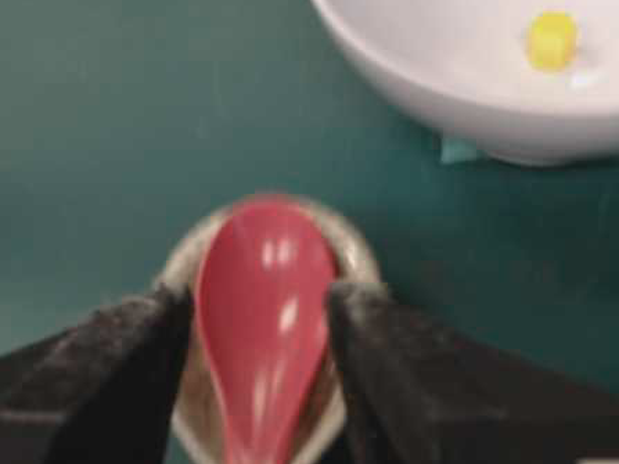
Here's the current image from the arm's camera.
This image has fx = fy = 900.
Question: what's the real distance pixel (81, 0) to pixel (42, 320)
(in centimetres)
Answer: About 16.1 cm

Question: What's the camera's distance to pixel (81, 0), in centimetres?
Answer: About 38.4 cm

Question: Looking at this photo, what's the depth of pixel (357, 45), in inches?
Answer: About 9.8 in

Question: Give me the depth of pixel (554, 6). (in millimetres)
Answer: About 326 mm

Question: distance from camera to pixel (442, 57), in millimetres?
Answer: About 312 mm

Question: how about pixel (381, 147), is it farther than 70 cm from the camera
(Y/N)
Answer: N

